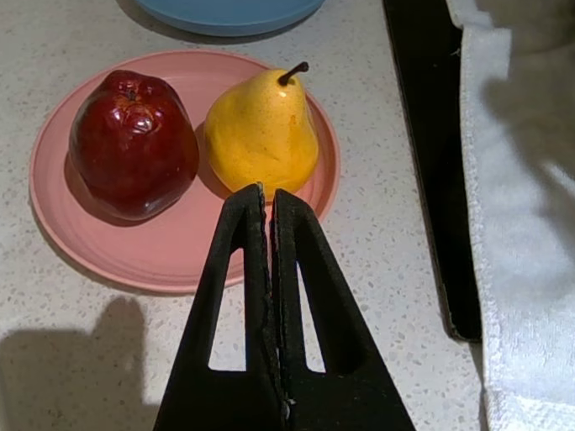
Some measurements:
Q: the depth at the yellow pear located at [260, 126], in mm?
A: Around 276mm.
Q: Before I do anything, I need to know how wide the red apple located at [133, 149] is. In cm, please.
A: Around 6.1cm.
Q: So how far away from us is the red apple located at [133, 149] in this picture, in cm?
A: Around 26.2cm.
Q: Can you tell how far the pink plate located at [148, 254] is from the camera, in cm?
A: Around 30.1cm.
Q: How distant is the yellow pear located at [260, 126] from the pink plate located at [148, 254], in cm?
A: Around 9.2cm.
